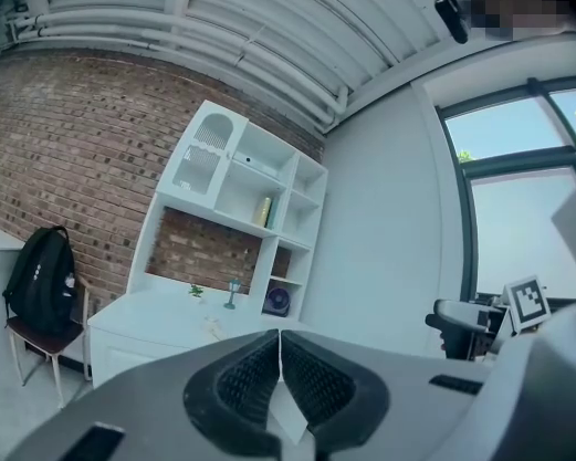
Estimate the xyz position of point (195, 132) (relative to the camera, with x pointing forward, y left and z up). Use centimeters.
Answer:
(81.4, 51.9, 57.4)

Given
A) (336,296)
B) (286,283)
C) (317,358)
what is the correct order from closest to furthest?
(317,358), (336,296), (286,283)

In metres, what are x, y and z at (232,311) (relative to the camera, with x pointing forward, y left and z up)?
(0.899, 0.330, -0.482)

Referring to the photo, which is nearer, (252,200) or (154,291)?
(154,291)

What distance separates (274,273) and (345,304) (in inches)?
23.38

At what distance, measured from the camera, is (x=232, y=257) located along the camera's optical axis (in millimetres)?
1183

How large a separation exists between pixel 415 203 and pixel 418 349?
0.793 metres

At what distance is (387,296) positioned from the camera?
0.823 m

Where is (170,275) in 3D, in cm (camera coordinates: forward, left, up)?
(93.7, 77.6, -29.1)

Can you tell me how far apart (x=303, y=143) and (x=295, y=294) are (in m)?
1.527

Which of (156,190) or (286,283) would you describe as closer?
(156,190)

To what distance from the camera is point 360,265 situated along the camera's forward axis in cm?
103.6

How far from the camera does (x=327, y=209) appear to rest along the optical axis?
1491 millimetres

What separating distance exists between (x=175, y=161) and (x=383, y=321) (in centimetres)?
141.2

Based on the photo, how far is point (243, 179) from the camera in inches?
43.36

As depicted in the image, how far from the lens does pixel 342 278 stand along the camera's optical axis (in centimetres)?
111.9

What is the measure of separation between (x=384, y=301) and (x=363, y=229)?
0.500 meters

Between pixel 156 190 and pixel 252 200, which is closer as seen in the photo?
pixel 156 190

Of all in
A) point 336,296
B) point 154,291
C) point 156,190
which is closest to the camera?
point 156,190

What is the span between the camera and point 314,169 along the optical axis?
133.0cm

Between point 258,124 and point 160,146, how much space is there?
0.878 m

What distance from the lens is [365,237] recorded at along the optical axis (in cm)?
108.7

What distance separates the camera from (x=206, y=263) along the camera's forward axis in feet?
3.522
